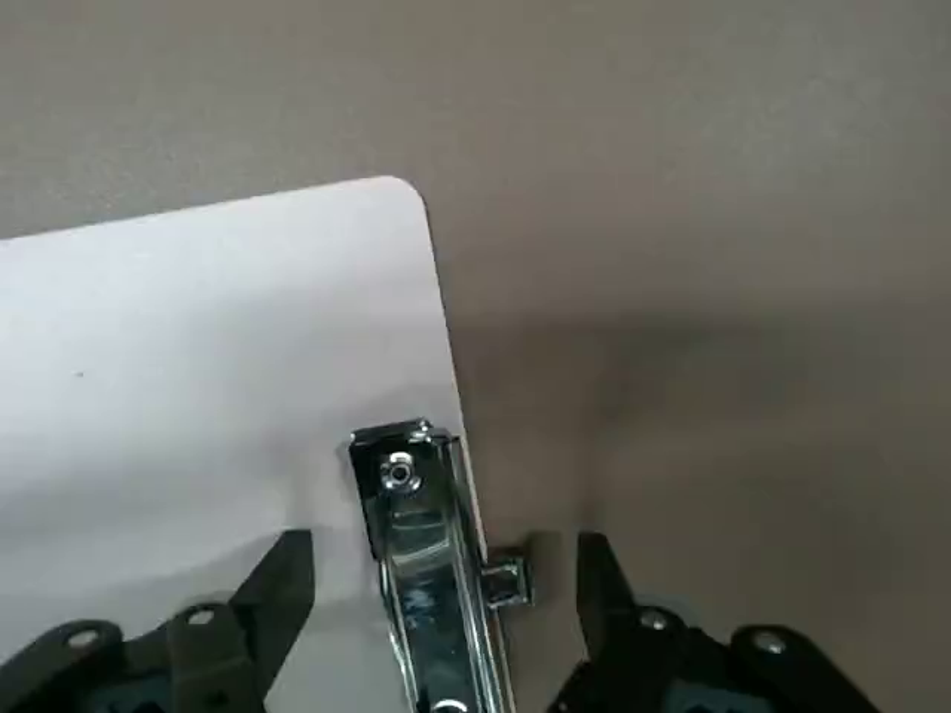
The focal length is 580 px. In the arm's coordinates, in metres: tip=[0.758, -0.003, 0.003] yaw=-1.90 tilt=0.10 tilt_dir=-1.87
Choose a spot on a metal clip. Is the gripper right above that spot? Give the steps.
Metal clip: pixel (431, 563)
Spot straight below the gripper: (447, 551)
Gap right in the picture ≈ -0.005 m
Gap up in the picture ≈ 0.002 m
Picture right, in the arm's axes = (cos(yaw), sin(yaw)) = (cos(-1.90), sin(-1.90)) = (-0.323, -0.946)
Picture up, in the arm's axes = (-sin(yaw), cos(yaw)) = (0.946, -0.323)
Move = gap right * picture right + gap up * picture up = -0.005 * (-0.323, -0.946) + 0.002 * (0.946, -0.323) = (0.004, 0.004) m
Goal = tip + move = (0.758, -0.003) + (0.004, 0.004) = (0.762, 0.001) m
Length of the move = sqrt(0.004^2 + 0.004^2) = 0.006 m
Lined up (within 0.02 m)? 0.006 < 0.02, so yes
